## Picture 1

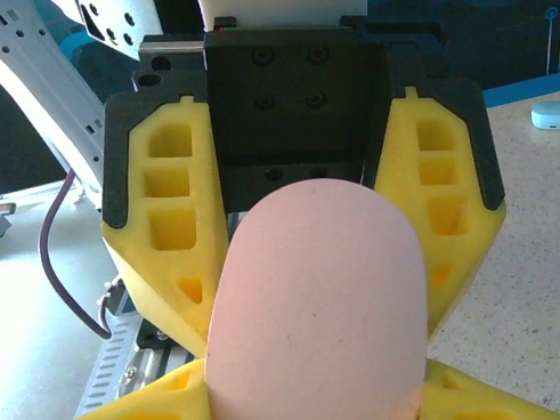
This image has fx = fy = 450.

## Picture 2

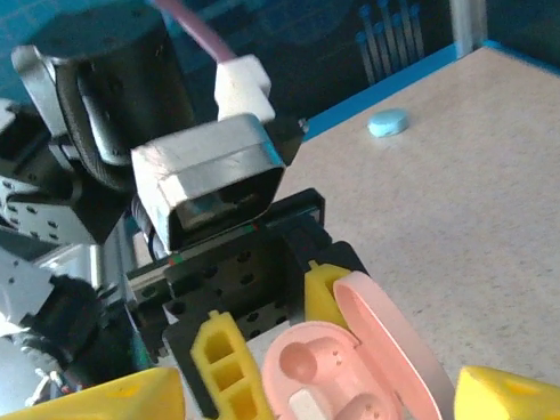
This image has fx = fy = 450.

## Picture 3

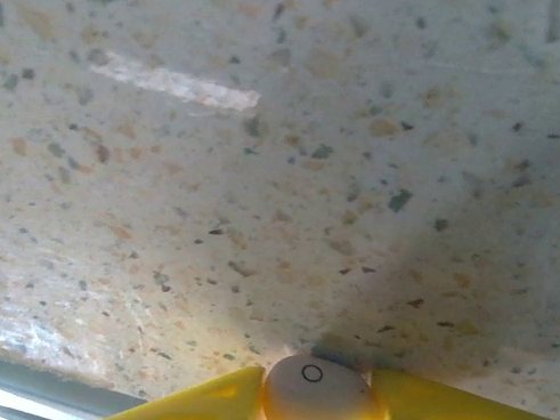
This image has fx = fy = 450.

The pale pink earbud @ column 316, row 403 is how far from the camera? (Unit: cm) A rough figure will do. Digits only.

8

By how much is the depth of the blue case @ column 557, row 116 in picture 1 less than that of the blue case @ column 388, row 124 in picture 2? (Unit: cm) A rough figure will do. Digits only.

13

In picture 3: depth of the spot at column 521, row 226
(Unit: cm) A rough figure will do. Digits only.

6

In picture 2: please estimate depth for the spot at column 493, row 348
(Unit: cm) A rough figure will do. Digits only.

41

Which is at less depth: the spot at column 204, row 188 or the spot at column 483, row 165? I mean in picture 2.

spot at column 204, row 188

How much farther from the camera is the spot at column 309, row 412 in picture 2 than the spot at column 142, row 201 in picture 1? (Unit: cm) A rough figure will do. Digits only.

4

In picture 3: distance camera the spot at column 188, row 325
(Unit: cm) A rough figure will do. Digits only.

9

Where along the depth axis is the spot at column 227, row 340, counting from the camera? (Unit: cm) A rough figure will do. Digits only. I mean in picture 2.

17

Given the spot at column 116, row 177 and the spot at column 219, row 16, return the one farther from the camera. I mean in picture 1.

spot at column 219, row 16

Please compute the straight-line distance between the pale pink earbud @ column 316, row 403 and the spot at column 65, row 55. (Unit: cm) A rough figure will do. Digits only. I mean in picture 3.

7

